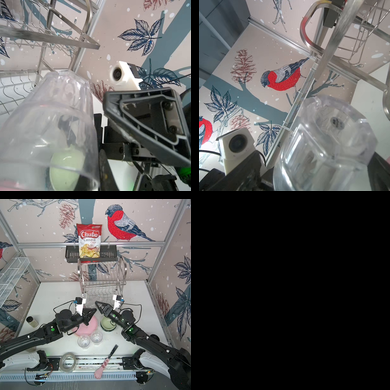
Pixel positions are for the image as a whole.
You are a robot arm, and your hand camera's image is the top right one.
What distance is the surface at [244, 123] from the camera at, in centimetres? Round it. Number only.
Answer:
76
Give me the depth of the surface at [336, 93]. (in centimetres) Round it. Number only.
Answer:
80
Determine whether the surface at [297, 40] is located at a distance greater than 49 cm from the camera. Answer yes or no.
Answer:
Yes.
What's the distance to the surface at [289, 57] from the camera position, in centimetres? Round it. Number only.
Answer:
85
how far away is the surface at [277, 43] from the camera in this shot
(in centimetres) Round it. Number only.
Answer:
87
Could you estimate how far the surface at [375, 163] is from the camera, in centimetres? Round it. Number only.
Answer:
7
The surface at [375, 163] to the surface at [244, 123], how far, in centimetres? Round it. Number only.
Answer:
79
